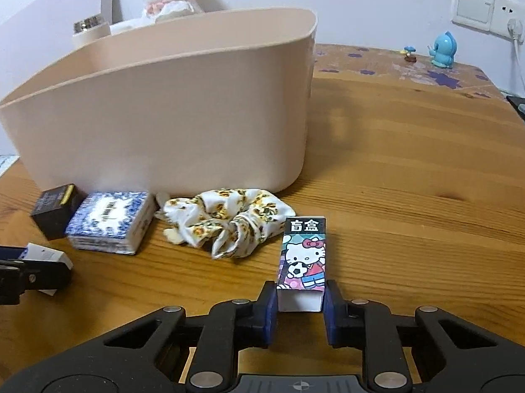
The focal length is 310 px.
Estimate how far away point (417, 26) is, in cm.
52.0
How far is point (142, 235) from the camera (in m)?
0.206
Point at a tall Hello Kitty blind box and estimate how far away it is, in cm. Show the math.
Pixel: (301, 277)
Endpoints: (280, 263), (325, 264)
Size in pixels = sqrt((325 - 280)^2 + (264 - 263)^2) = 45 px
Physical size ≈ 2.1 cm
Distance from the camera = focal length * physical size / size in pixels = 310 * 2.1 / 45 = 14.5 cm
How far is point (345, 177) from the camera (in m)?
0.257
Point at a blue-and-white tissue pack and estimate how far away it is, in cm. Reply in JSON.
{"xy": [110, 220], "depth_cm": 19.2}
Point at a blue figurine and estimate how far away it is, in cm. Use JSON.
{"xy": [445, 47], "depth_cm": 47.1}
